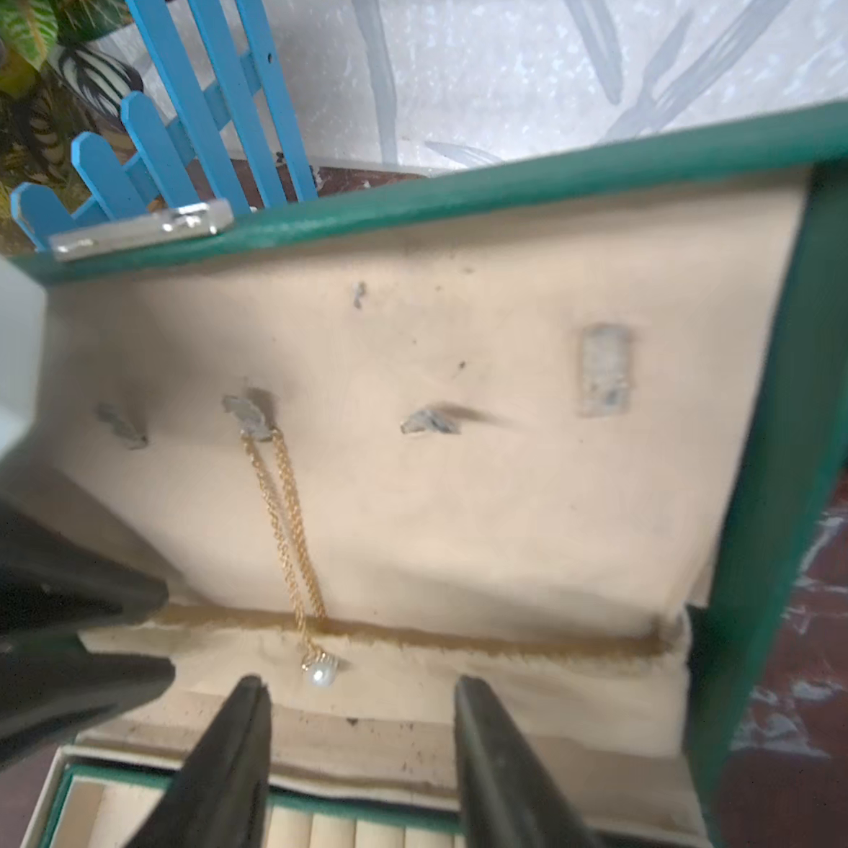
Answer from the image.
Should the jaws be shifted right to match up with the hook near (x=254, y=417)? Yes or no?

no

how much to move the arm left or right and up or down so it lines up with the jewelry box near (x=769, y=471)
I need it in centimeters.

right: 8.4 and up: 3.4

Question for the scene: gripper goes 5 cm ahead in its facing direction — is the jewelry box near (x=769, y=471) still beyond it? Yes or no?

no

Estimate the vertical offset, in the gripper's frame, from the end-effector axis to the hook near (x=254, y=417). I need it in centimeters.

up: 3.5

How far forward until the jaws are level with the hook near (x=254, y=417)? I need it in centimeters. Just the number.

4.5

